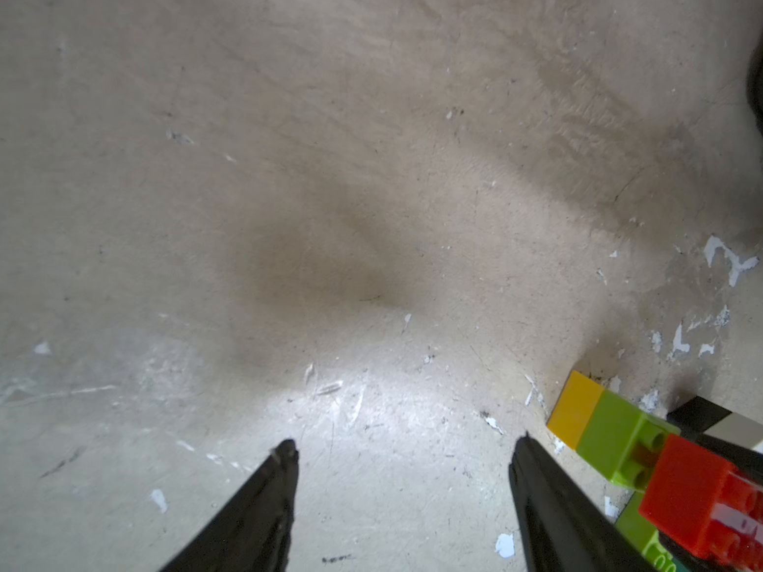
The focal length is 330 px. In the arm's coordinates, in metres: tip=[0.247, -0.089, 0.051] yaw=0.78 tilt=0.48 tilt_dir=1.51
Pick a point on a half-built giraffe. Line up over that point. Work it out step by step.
Half-built giraffe: pixel (617, 442)
Spot straight below the gripper: (375, 388)
Offset right in the picture ≈ 0.098 m
Offset up in the picture ≈ -0.026 m
Picture right, in the arm's axes = (cos(yaw), sin(yaw)) = (cos(0.78), sin(0.78)) = (0.711, 0.703)
Picture up, in the arm's axes = (-sin(yaw), cos(yaw)) = (-0.703, 0.711)
Move = offset right × picture right + offset up × picture up = 0.098 × (0.711, 0.703) + (-0.026) × (-0.703, 0.711) = (0.088, 0.050) m
Goal = tip + move = (0.247, -0.089) + (0.088, 0.050) = (0.335, -0.039) m
Length of the move = √(0.088² + 0.050²) = 0.101 m
Lined up already (within 0.02 m)? 0.101 ≥ 0.02, so no
